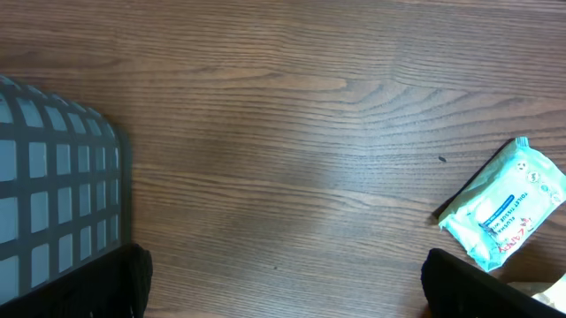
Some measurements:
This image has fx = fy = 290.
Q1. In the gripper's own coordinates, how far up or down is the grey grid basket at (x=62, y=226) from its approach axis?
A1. In the tool frame, the vertical correction needed to align with the grey grid basket at (x=62, y=226) is 0.068 m down.

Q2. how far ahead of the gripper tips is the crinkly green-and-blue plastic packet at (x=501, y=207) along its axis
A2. About 0.160 m, forward only.

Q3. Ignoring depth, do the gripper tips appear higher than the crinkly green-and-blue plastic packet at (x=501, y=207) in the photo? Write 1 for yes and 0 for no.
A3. 0.

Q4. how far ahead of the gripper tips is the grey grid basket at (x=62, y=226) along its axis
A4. About 0.099 m, forward only.

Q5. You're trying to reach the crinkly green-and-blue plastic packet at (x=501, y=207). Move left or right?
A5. Right, that's it.

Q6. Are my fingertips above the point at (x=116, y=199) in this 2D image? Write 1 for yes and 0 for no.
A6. 0.

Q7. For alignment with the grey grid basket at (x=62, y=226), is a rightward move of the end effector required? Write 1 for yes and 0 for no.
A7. 0

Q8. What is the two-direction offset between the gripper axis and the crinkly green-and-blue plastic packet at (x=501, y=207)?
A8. It's 0.215 m right and 0.093 m down in the gripper's frame.

